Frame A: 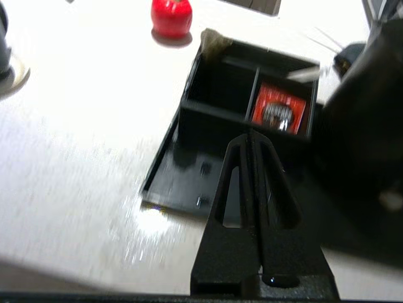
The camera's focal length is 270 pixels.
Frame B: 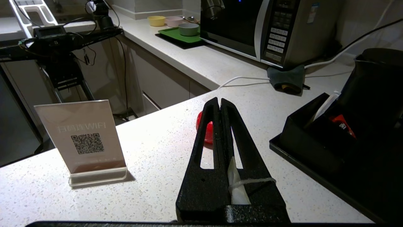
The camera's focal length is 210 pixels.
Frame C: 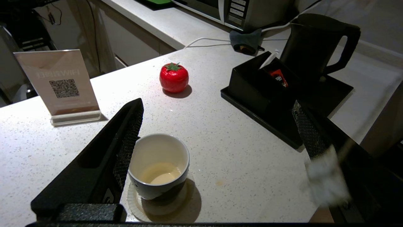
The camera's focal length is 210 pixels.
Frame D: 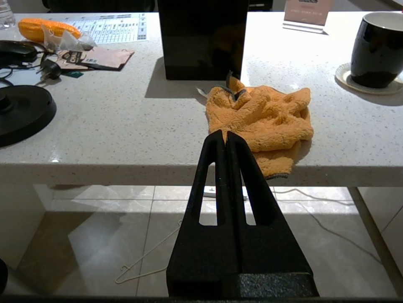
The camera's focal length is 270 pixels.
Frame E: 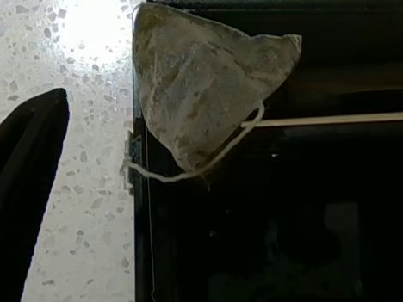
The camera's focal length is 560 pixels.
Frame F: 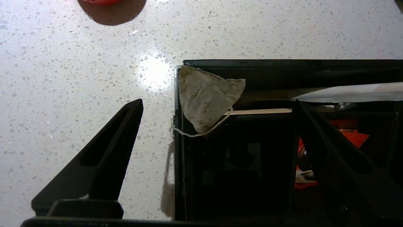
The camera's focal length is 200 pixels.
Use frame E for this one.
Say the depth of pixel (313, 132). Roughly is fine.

15 cm.

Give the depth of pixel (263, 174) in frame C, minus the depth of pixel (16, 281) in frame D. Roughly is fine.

-54 cm.

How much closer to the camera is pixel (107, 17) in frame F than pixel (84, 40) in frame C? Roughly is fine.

147 cm.

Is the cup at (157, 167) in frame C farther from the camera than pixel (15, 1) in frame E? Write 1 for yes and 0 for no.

1

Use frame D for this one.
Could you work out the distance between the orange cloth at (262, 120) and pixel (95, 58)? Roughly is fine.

37 cm.

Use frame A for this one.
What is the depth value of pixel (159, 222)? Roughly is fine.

30 cm.

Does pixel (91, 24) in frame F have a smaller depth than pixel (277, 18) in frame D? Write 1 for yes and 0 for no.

1

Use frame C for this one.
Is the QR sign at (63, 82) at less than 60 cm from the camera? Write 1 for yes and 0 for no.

1

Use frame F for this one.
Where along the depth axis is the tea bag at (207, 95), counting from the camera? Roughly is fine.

11 cm.

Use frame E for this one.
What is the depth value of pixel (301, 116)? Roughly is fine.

16 cm.

